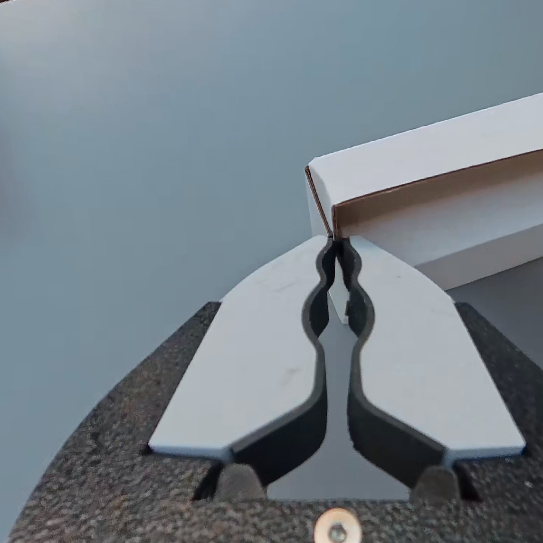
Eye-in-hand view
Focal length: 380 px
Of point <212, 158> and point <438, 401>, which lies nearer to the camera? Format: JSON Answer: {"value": "point <438, 401>"}
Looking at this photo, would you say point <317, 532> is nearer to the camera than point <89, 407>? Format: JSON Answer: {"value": true}
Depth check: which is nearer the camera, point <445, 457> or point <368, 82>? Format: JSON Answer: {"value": "point <445, 457>"}
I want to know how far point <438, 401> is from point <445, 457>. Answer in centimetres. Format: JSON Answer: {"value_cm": 1.1}
